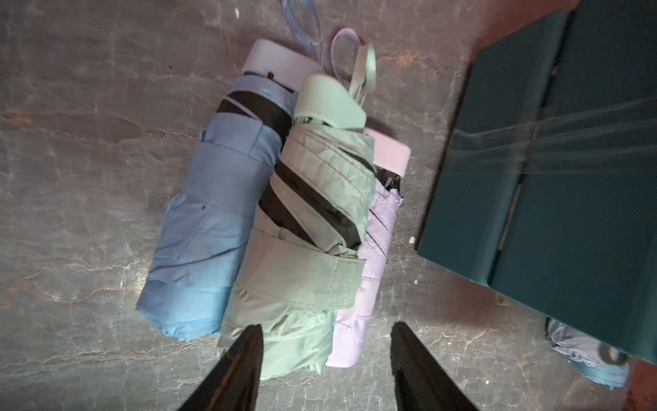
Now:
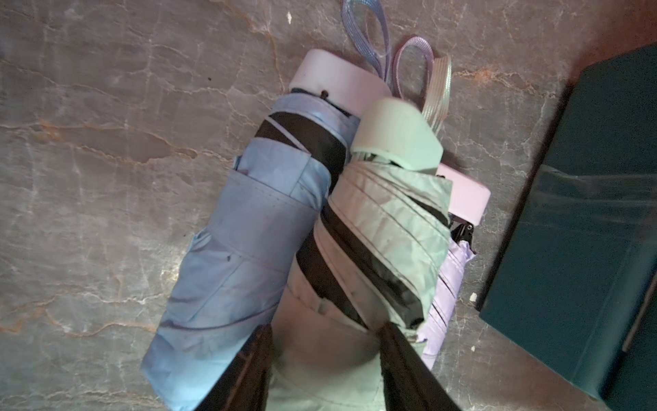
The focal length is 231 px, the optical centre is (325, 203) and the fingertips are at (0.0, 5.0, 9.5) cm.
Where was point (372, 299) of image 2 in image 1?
[319, 225]
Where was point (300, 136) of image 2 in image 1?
[253, 108]
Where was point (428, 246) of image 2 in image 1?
[357, 184]
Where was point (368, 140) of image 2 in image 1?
[304, 107]
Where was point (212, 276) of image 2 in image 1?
[191, 223]
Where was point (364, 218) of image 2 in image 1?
[306, 164]
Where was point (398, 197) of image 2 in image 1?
[330, 148]
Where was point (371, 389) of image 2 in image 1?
[324, 292]
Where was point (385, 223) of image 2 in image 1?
[322, 167]
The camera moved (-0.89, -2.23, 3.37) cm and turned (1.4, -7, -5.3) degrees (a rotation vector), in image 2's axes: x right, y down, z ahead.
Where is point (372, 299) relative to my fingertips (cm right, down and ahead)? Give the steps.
Match in image 1: (319, 225)
Lens distortion: small
Corrected for the turn = (319, 225) rotated by (-1.4, 7, 5.3) degrees = (345, 231)
Disparity in y = 231 − 299 = -68 px
Pixels from centre = 231 − 203 = 28 px
Depth = (focal length × move down − pixels from centre × move ahead) / disparity = (231 × (-2.23) − 28 × 3.37) / (-68) = (-515.13 − 94.36) / (-68) = -609.49 / (-68) = 9.0 cm
Right of the camera ≈ 1.8 cm
Down from the camera ≈ 3.5 cm
From the fingertips = (right, down, depth) − fingertips = (1.8, 3.5, 9.0) − (0.0, 5.0, 9.5) = (1.8, -1.5, -0.5) cm
Would closing now pinch that exact spot? maybe
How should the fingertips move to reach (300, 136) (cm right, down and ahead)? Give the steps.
Match in image 1: (253, 108)
Lens distortion: small, but non-square pixels can throw off triangulation
Depth by eye ≈ 10.5 cm
Right of the camera ≈ -1.2 cm
Down from the camera ≈ -2.9 cm
From the fingertips = (right, down, depth) − fingertips = (-1.2, -2.9, 10.5) − (0.0, 5.0, 9.5) = (-1.2, -7.9, 1.0) cm
Would closing now pinch that exact spot? no
